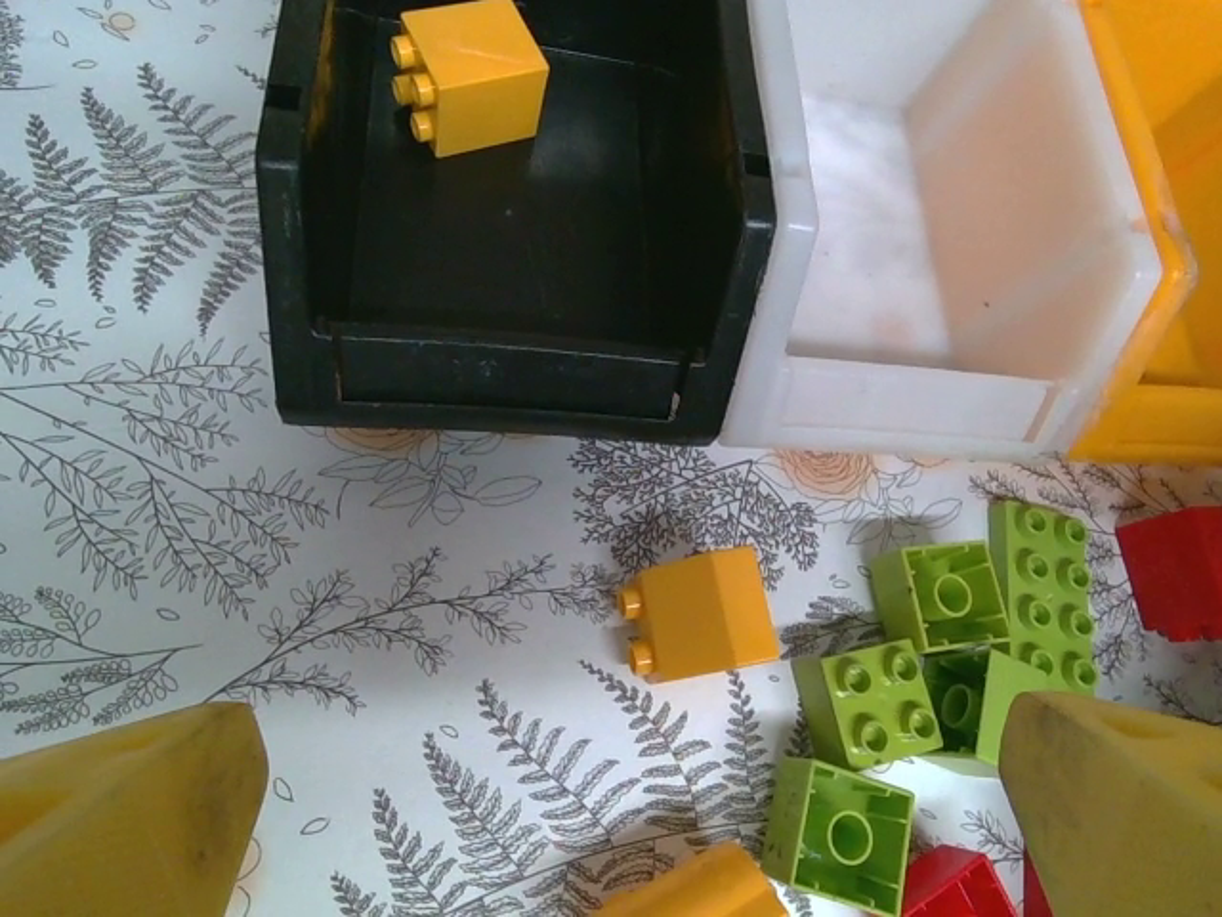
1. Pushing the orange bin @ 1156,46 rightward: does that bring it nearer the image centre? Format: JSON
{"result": "no"}
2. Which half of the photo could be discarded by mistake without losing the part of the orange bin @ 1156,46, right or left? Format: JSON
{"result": "left"}
